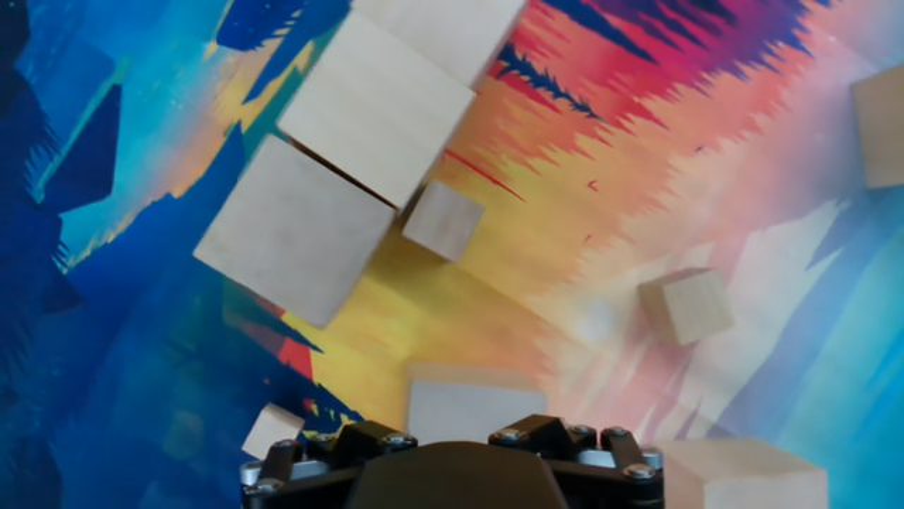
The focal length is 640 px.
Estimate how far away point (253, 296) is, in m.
0.314
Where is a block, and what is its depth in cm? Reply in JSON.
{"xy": [300, 226], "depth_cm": 25.8}
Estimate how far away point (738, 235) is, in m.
0.342
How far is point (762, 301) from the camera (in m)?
0.344
